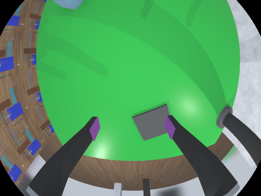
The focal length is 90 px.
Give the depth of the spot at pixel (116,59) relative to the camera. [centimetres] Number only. 15.9
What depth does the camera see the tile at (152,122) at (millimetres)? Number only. 200
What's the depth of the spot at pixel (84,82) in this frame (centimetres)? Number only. 17.6
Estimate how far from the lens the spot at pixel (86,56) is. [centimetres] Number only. 15.6
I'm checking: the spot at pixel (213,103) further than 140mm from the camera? Yes.
